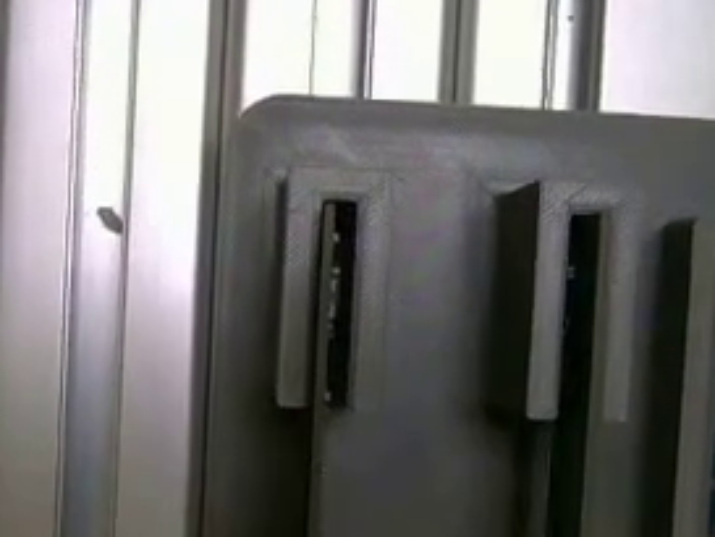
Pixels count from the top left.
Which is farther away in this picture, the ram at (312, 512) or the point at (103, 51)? The point at (103, 51).
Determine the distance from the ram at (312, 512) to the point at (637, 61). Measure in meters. 0.095m.
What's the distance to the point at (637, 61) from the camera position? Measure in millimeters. 185mm.
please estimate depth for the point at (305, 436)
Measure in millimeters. 169mm.
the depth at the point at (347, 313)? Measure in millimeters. 152mm.
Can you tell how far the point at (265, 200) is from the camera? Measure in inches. 6.7in.
